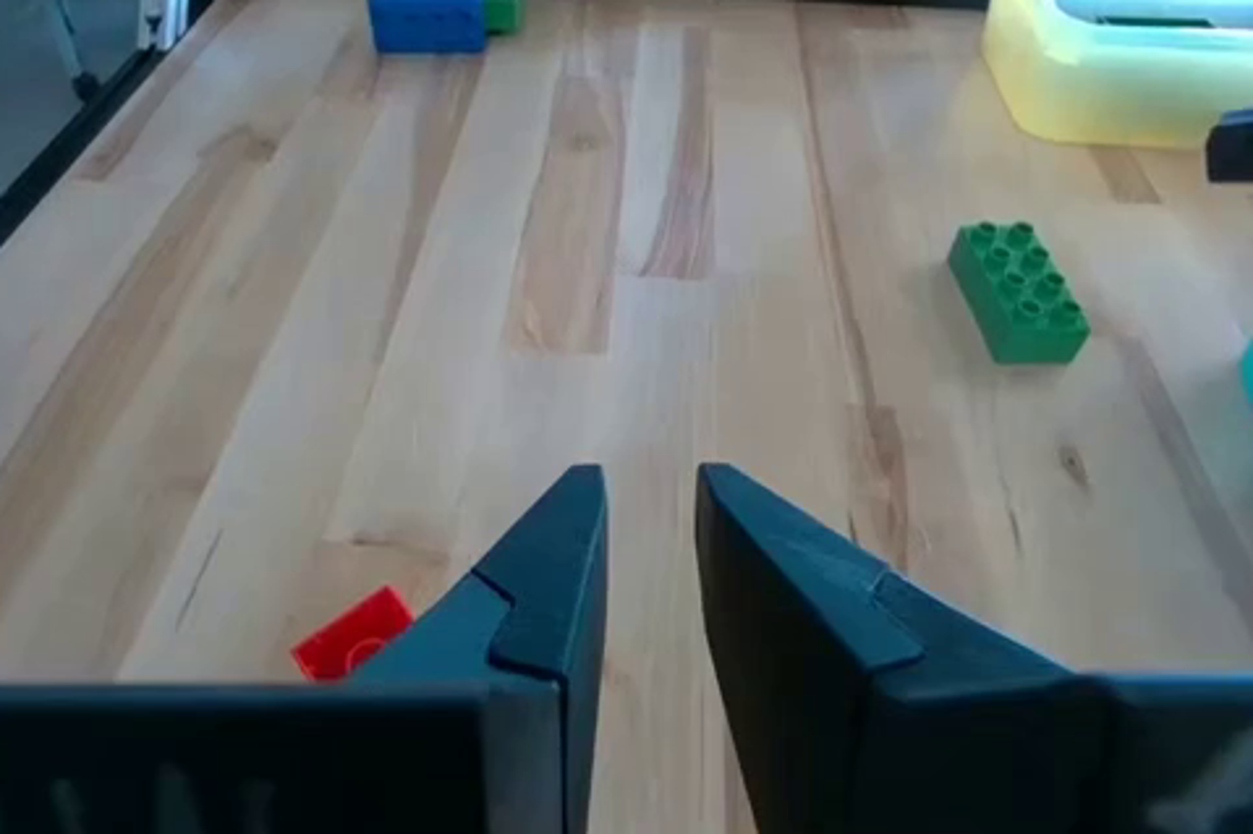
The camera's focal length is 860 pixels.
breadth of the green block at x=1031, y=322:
37 millimeters.
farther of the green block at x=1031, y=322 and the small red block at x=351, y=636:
The green block.
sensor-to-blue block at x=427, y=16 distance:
489 millimeters.
